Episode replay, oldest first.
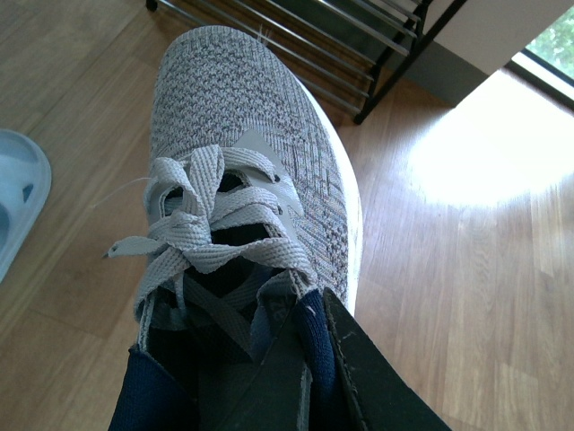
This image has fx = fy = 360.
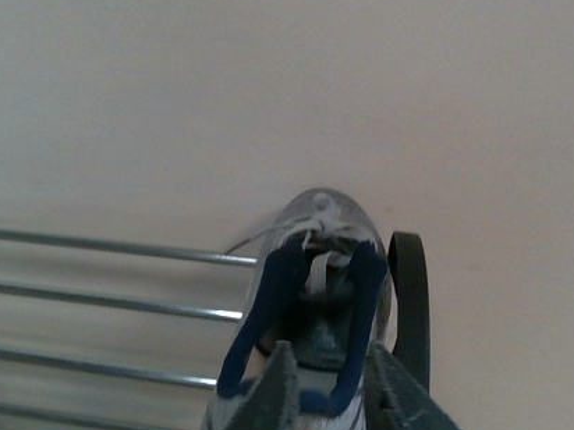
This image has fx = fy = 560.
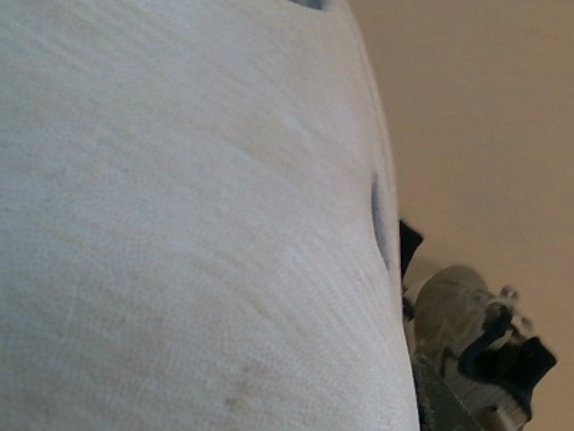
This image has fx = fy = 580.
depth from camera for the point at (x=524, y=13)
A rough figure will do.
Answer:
In this image, the depth of the point at (x=524, y=13) is roughly 33 cm.
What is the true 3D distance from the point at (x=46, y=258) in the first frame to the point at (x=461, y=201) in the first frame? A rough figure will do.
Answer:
The 3D distance between the point at (x=46, y=258) in the first frame and the point at (x=461, y=201) in the first frame comes to 82 cm.
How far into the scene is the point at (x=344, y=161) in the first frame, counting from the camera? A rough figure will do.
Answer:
The picture puts the point at (x=344, y=161) in the first frame at a depth of 15 cm.
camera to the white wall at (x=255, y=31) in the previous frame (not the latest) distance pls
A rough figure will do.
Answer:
The distance between the camera and the white wall at (x=255, y=31) in the previous frame (not the latest) comes out to 34 cm.
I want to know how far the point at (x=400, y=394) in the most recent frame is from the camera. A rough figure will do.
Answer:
Measured from the camera, the point at (x=400, y=394) in the most recent frame is 7 cm away.
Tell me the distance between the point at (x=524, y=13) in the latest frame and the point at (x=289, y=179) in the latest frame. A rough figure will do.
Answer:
The segment joining the point at (x=524, y=13) in the latest frame and the point at (x=289, y=179) in the latest frame has a length of 31 cm.
